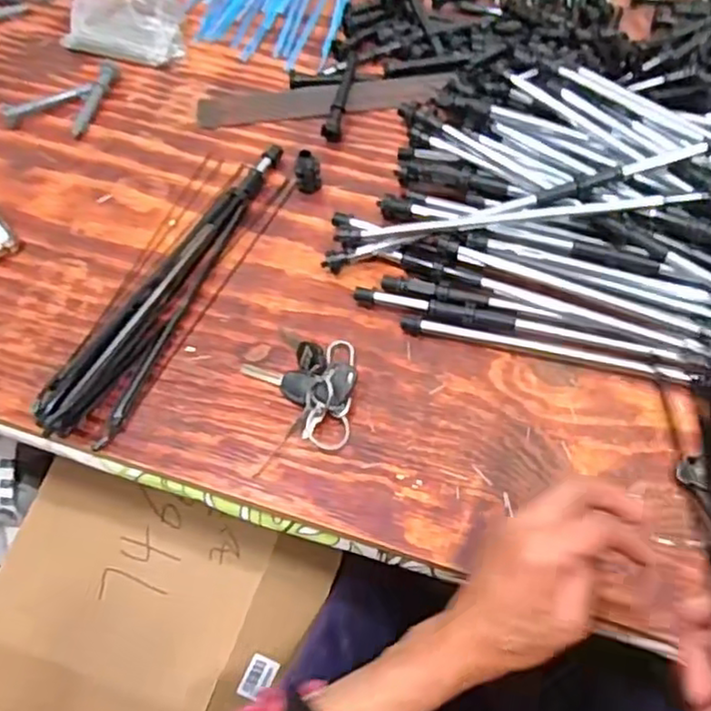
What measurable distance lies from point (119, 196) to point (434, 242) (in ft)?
1.007

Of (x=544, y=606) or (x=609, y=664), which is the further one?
(x=609, y=664)

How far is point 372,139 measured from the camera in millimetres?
688

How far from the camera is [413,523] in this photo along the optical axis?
1.572 feet

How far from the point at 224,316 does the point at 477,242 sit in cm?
22.2

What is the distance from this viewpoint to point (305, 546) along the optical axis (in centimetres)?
71.1

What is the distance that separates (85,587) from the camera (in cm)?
69.8

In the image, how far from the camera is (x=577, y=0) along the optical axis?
0.740 meters

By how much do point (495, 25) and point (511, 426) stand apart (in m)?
0.462

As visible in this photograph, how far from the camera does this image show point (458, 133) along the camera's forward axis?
2.068ft

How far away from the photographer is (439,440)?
0.513 metres

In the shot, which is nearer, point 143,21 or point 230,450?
point 230,450

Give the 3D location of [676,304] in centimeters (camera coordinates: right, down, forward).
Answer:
(26.7, -4.1, 54.8)

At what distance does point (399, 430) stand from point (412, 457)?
2.4 centimetres

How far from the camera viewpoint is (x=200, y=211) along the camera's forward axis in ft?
2.115

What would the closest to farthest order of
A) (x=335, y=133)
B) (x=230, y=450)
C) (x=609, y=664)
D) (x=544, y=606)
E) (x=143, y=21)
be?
1. (x=544, y=606)
2. (x=230, y=450)
3. (x=609, y=664)
4. (x=335, y=133)
5. (x=143, y=21)

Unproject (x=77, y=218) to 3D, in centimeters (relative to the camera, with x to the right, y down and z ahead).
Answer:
(-25.0, -12.1, 66.1)

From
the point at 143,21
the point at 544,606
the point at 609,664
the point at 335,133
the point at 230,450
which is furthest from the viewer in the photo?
the point at 143,21

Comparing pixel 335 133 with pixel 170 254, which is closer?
pixel 170 254

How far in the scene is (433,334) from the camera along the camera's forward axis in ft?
1.823

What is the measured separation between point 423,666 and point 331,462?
0.577 feet

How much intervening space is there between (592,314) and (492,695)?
50.9 cm

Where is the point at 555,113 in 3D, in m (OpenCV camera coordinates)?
(0.183, -0.216, 0.624)
